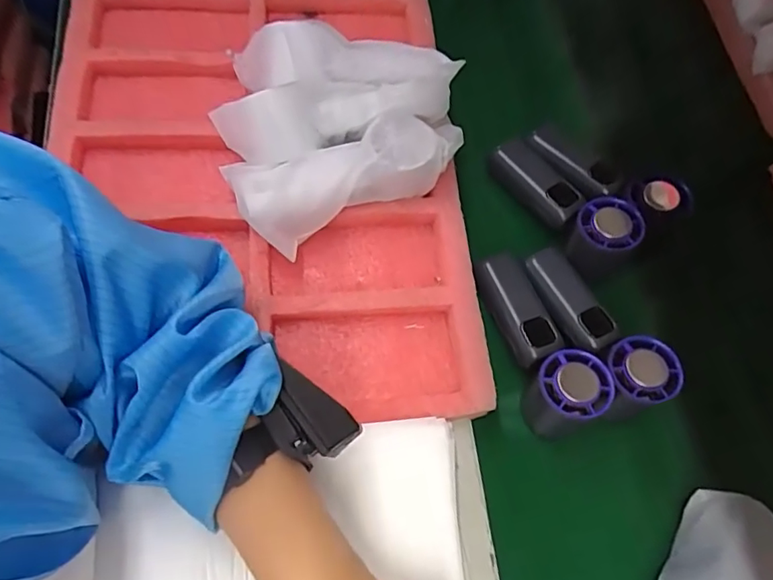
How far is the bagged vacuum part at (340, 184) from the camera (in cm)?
43.3
